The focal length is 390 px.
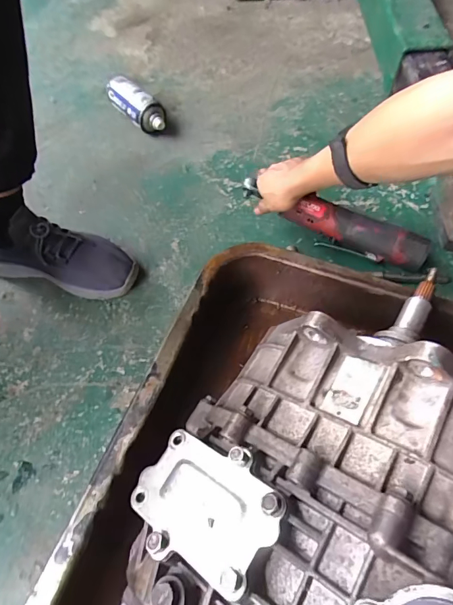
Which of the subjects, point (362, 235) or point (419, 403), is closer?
point (419, 403)

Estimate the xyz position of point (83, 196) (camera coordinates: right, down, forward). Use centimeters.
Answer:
(-26.4, -19.5, 71.4)

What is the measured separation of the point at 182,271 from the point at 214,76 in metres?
0.539

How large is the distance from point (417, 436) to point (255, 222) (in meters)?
0.445

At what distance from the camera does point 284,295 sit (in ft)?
1.765

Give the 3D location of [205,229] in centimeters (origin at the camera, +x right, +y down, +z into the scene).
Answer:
(-3.6, -12.5, 66.4)

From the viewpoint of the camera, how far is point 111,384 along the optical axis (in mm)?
532

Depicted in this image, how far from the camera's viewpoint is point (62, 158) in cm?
77.4

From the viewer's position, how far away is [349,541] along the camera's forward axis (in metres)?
0.267

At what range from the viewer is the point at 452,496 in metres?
0.267

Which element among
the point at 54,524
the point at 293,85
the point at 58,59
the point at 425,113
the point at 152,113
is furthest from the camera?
the point at 58,59

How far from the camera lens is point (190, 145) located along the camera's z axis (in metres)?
0.769

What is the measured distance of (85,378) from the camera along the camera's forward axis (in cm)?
53.8

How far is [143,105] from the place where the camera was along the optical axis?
750 millimetres

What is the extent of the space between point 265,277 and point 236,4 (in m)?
0.897

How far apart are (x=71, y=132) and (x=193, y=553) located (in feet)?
2.707

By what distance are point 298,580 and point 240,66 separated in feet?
3.183

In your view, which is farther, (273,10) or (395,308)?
(273,10)

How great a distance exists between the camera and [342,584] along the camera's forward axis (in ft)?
0.838

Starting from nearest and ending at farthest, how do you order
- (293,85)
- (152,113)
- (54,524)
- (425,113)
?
(425,113), (54,524), (152,113), (293,85)

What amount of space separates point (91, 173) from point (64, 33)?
0.546 metres

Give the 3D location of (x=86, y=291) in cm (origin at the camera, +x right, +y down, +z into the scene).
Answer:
(-21.4, -1.7, 59.3)

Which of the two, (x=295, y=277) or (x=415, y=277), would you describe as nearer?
(x=295, y=277)
